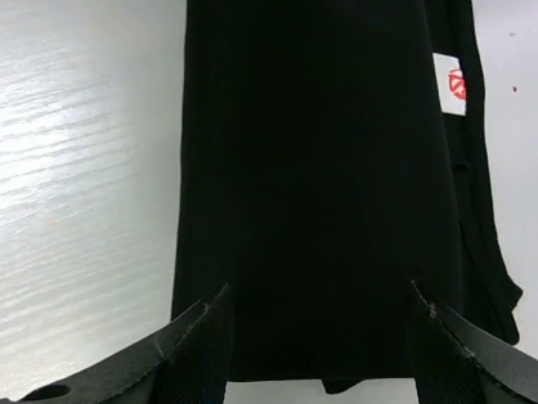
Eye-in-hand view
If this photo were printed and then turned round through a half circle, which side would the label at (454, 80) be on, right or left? Left
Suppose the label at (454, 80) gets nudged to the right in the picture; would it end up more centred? No
